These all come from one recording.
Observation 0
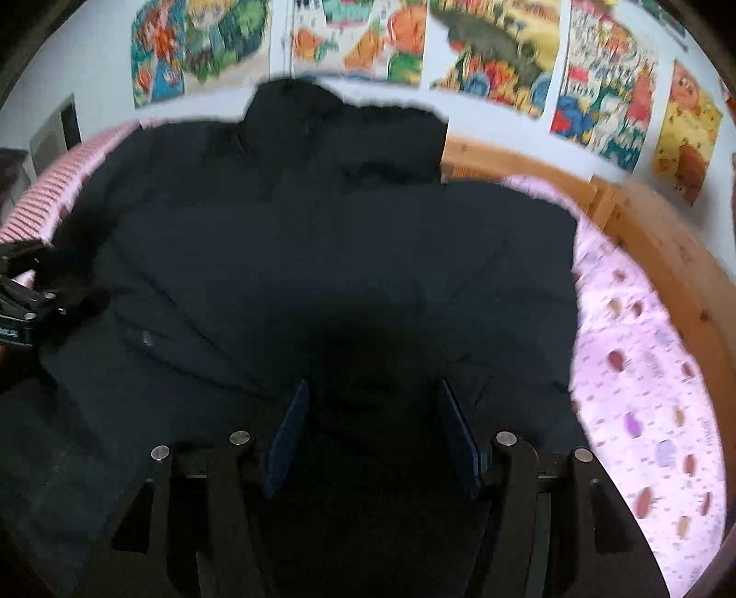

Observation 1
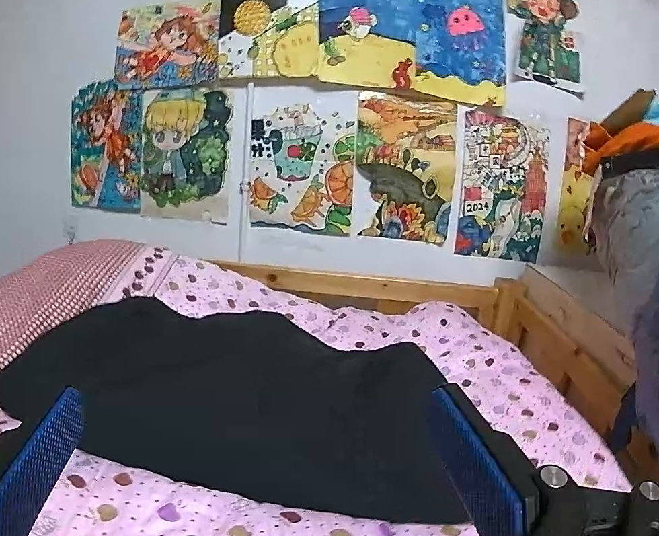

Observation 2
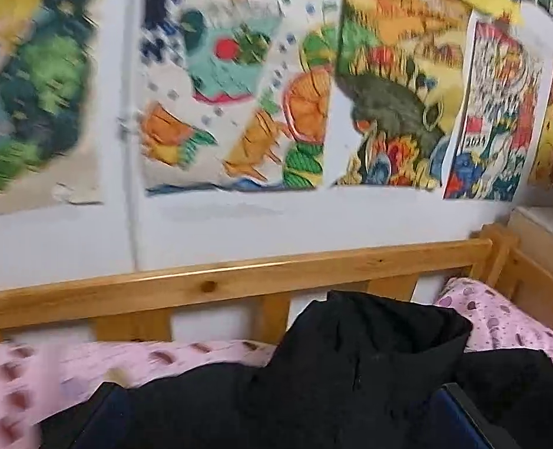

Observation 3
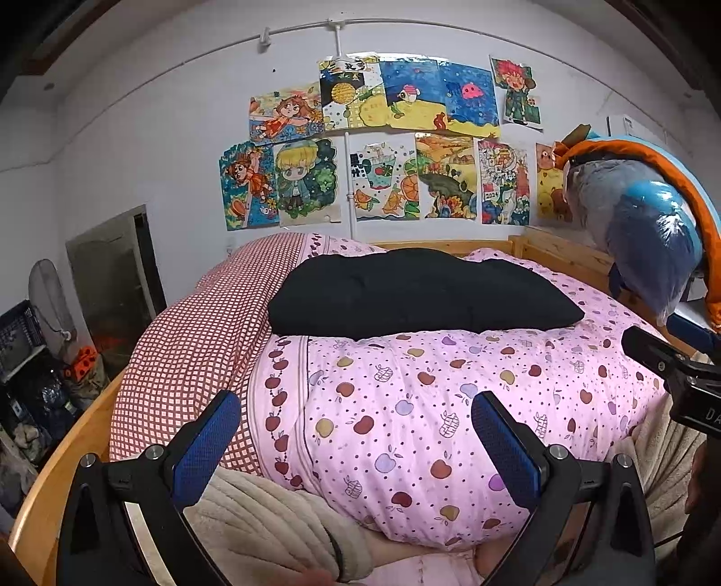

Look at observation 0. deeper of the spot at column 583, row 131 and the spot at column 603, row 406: the spot at column 583, row 131
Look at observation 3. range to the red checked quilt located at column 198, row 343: 0.367 meters
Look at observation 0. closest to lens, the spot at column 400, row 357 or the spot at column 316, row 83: the spot at column 400, row 357
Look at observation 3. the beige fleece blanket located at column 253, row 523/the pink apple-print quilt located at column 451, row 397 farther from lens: the pink apple-print quilt
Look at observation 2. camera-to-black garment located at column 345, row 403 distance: 0.265 meters
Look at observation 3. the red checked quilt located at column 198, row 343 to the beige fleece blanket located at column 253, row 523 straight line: 0.277 meters
